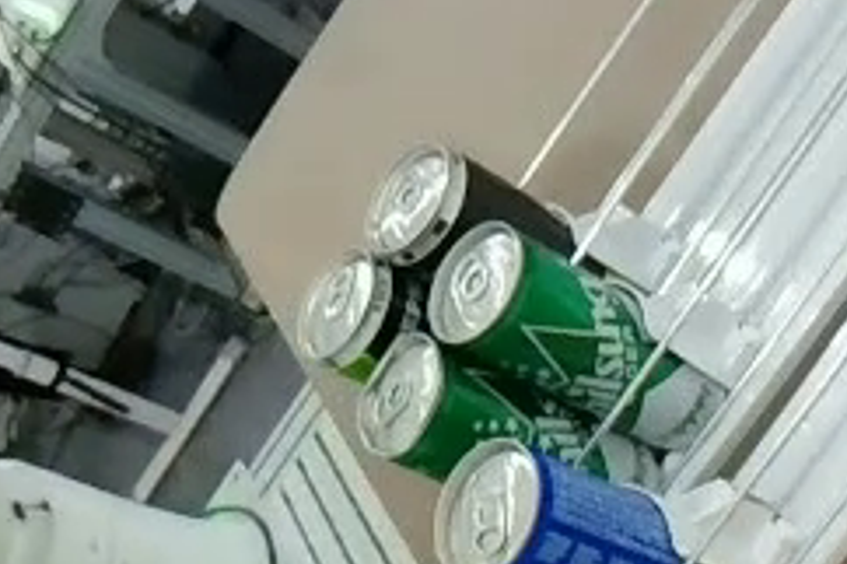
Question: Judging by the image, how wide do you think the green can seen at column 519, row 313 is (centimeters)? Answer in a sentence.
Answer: For the green can seen at column 519, row 313, the width is 5.0 centimeters.

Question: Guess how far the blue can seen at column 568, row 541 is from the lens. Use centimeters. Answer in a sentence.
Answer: Seen from the camera, the blue can seen at column 568, row 541 lies at a depth of 42.7 centimeters.

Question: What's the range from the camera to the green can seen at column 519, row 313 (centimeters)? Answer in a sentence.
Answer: Measured from the camera, the green can seen at column 519, row 313 is 47.5 centimeters away.

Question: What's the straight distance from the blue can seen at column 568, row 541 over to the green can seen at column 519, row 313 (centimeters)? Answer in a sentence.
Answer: A string stretched from the blue can seen at column 568, row 541 to the green can seen at column 519, row 313 would measure 9.4 centimeters.

